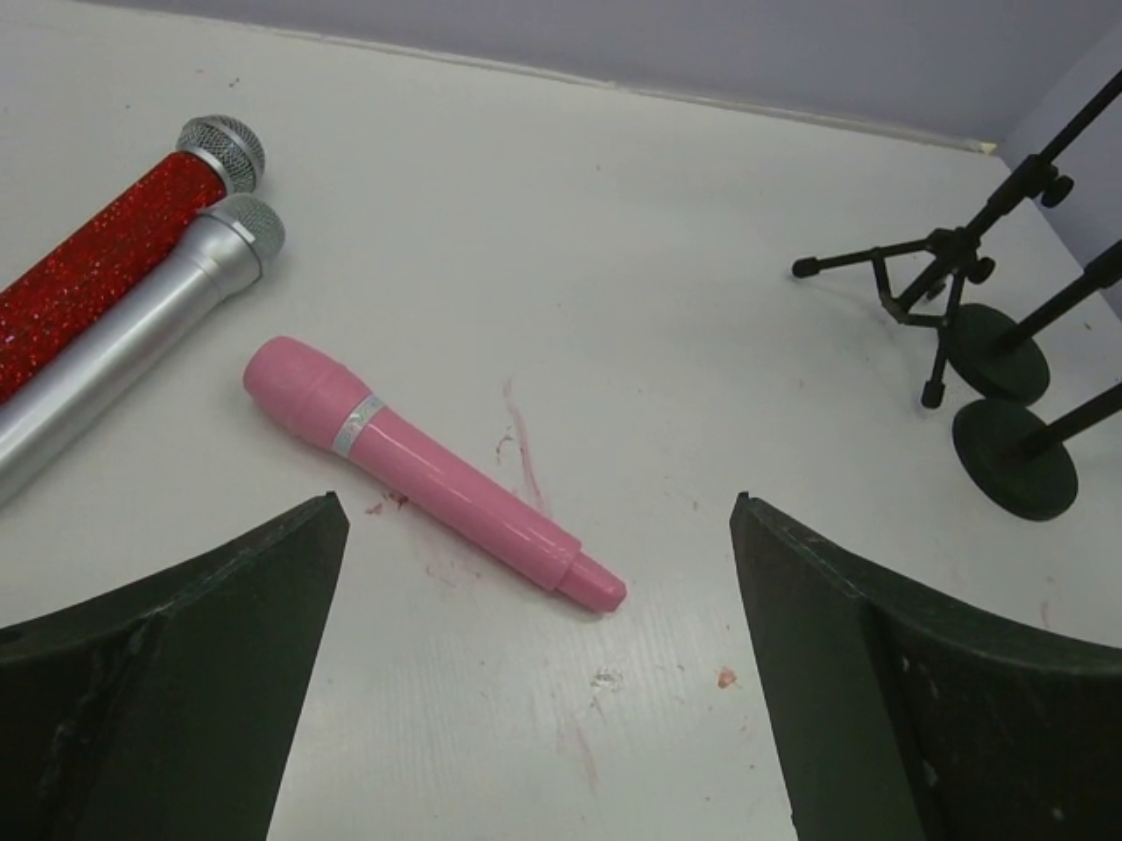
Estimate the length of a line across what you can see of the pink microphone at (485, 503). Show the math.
True size ≈ 23.4 cm
Edge pixels: (253, 359), (624, 589)
Size in the image = sqrt((624 - 253)^2 + (589 - 359)^2) = 437 px
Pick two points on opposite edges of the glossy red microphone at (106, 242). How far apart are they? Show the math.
True size ≈ 4.3 cm
Edge pixels: (88, 221), (139, 281)
Size in the image = sqrt((139 - 88)^2 + (281 - 221)^2) = 79 px
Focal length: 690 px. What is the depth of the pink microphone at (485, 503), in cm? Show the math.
Distance = focal length * true size / size in the image = 690 * 23.4 / 437 = 36.9 cm
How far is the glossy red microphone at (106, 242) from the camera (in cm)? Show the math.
Distance = focal length * true size / size in the image = 690 * 4.3 / 79 = 37.6 cm
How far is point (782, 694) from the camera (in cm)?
11.6
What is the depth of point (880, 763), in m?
0.08
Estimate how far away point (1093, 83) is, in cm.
79.4
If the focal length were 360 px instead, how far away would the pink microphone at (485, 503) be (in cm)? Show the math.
Distance = focal length * true size / size in the image = 360 * 23.4 / 437 = 19.3 cm
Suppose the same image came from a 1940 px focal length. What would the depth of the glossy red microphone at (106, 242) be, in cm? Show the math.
Distance = focal length * true size / size in the image = 1940 * 4.3 / 79 = 105.6 cm
